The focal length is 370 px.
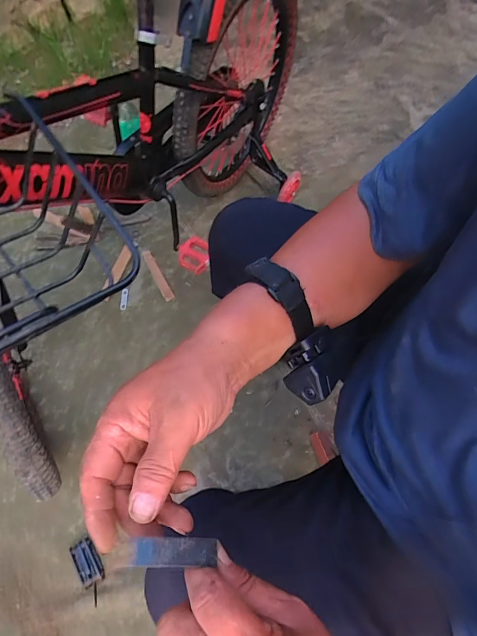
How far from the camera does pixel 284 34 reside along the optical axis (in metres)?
0.961

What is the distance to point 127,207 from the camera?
0.852m

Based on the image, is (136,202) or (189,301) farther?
(189,301)

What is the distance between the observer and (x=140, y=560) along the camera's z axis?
195 mm

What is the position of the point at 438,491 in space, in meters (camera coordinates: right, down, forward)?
(0.136, 0.119, 0.256)

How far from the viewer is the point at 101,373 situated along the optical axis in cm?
92.7

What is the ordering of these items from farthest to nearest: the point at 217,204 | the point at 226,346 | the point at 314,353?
the point at 217,204, the point at 314,353, the point at 226,346

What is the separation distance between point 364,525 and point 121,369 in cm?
72.6

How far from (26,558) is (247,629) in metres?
0.800

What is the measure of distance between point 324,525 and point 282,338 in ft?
0.675

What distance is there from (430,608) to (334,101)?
4.298 feet

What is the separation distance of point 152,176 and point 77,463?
2.206 ft

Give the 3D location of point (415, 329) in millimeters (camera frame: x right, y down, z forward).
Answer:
(132, 10, 293)

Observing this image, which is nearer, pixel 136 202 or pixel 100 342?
pixel 136 202

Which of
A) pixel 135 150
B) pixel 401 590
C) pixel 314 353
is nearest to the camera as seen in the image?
pixel 314 353

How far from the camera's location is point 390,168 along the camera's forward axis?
316 millimetres

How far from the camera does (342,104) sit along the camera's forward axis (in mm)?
1242

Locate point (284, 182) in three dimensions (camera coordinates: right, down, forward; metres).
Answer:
(0.116, -0.351, 1.031)

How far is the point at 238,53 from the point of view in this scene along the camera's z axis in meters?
0.878

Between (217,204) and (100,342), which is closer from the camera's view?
(100,342)

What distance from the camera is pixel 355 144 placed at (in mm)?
1188

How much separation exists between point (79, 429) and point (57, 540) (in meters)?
0.240

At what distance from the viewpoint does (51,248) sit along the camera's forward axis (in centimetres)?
114.0
